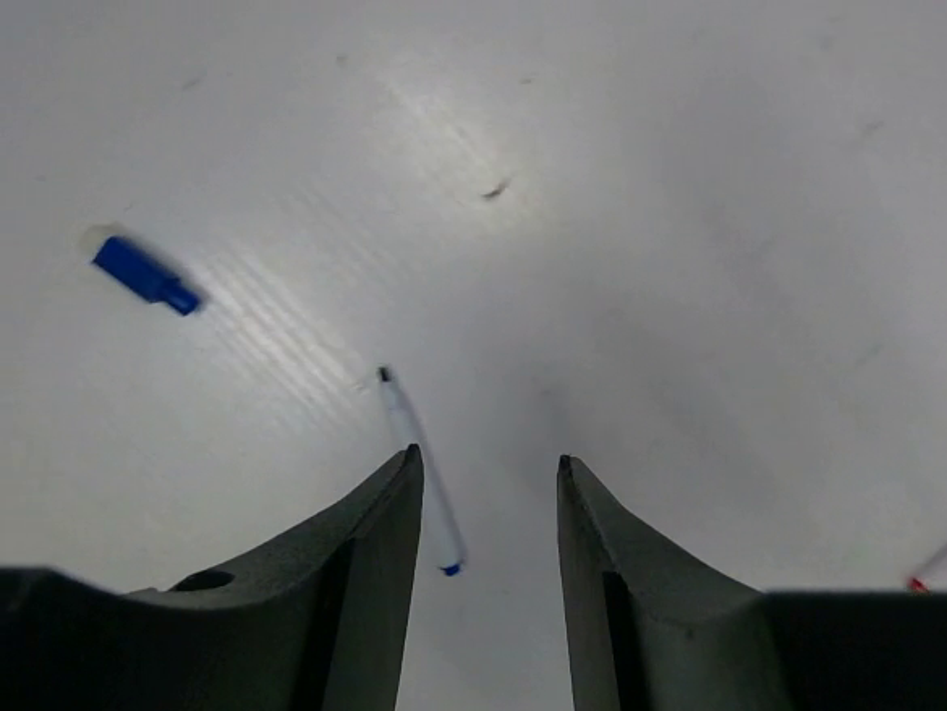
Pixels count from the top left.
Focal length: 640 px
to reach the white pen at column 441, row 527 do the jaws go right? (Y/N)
N
